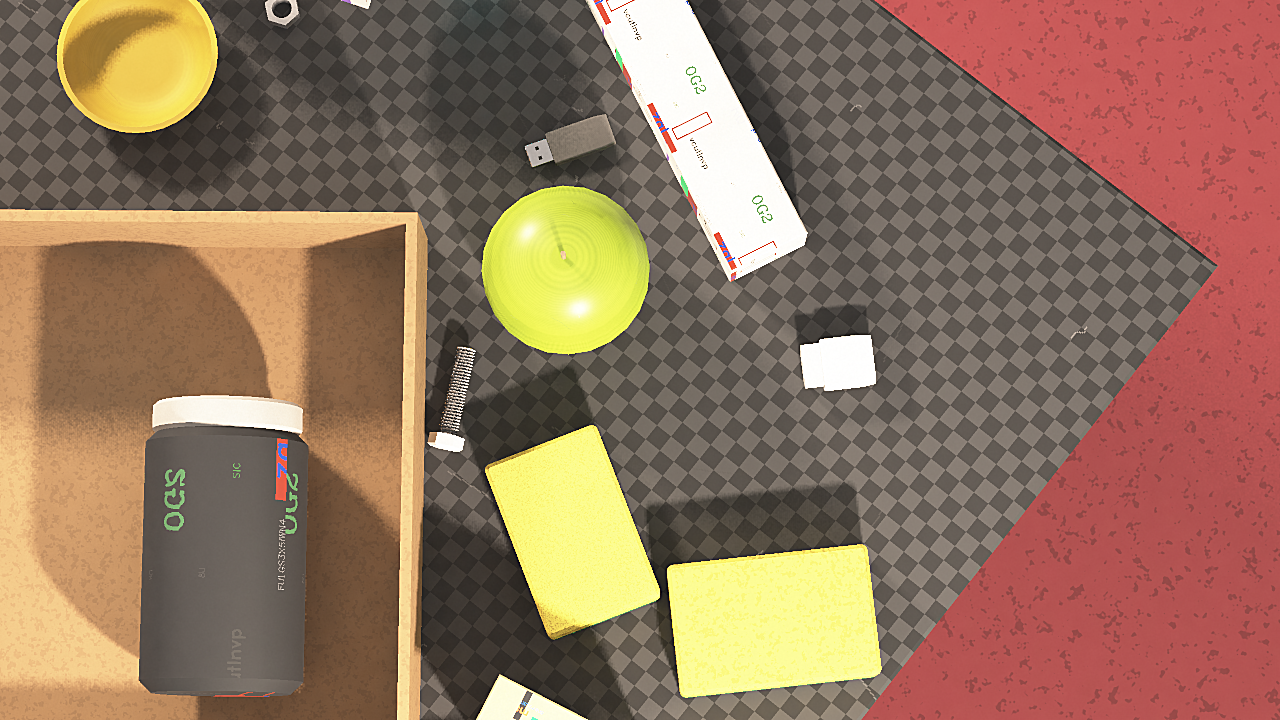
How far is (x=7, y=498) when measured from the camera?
5.602 feet

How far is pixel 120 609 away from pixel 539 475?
223 millimetres

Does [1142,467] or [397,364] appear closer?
[397,364]

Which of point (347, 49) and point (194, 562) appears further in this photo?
point (347, 49)

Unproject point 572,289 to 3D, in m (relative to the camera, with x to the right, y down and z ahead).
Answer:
(-0.033, -0.035, 1.648)

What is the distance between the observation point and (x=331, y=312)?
1.720 m

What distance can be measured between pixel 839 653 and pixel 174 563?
330mm

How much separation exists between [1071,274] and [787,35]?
0.192 meters

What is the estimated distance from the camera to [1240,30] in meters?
2.505

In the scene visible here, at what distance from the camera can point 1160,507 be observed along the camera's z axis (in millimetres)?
2456

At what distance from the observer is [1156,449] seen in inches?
96.93

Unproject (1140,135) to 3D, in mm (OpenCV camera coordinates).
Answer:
(371, -166, 2495)

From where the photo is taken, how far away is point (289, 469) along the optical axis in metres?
1.647

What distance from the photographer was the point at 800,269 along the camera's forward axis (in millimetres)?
1725

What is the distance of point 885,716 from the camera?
243.6 cm

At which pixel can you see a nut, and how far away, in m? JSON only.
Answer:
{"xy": [282, 21], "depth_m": 1.736}

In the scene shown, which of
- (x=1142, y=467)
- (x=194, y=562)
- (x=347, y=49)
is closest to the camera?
(x=194, y=562)

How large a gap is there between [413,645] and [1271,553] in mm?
986

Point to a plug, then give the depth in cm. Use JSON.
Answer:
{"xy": [838, 363], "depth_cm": 170.3}
